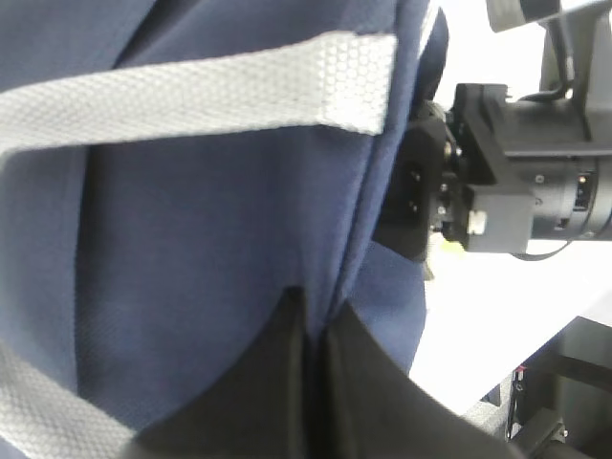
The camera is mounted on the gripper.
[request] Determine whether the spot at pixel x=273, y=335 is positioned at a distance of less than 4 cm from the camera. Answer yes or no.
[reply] No.
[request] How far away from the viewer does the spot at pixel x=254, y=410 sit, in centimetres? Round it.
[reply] 7
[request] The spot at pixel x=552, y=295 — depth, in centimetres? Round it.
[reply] 56
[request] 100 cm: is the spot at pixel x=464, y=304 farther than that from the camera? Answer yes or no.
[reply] No.
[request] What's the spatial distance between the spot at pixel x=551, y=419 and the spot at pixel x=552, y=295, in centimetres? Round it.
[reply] 17
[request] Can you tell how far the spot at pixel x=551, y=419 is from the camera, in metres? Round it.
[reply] 0.60
